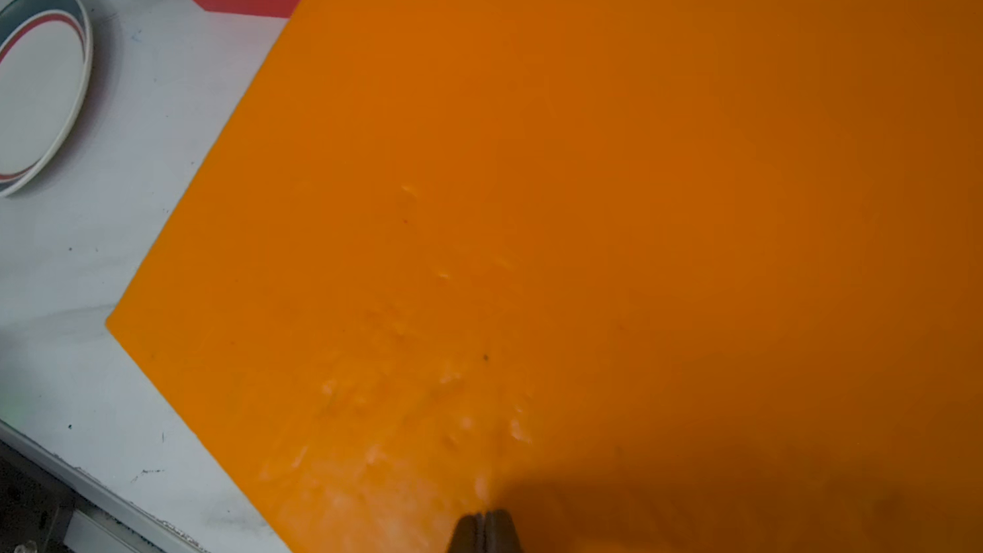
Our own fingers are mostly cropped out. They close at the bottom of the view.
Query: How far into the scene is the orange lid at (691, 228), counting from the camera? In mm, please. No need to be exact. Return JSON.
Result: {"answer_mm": 93}
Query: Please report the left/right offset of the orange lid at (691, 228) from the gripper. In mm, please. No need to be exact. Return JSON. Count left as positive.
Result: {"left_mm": -41}
